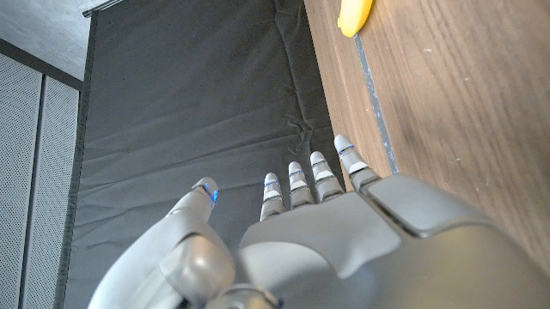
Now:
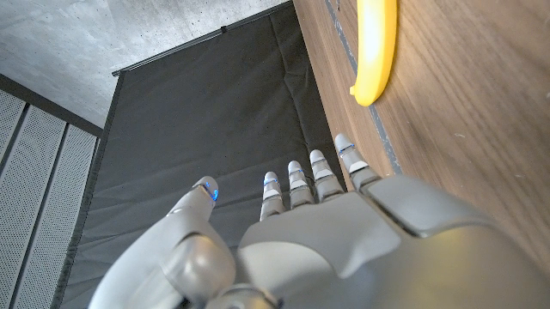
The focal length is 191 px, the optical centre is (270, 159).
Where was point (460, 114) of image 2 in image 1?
[430, 29]
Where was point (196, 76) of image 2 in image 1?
[178, 17]
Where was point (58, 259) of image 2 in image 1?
[62, 211]
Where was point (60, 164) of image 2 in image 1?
[45, 119]
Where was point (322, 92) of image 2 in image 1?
[314, 33]
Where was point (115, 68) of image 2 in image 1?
[85, 7]
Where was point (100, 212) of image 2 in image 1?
[94, 162]
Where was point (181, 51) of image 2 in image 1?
out of view
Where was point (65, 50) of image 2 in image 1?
out of view
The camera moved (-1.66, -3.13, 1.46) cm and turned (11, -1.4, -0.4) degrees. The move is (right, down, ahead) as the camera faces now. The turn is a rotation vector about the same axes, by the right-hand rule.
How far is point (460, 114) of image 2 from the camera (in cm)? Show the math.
Match in image 1: (430, 29)
Lens distortion: small, but non-square pixels can throw off triangulation
Estimated depth ≈ 14.8 cm
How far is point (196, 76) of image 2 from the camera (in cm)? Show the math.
Match in image 1: (178, 17)
Lens distortion: small, but non-square pixels can throw off triangulation
Estimated depth ≈ 81.2 cm
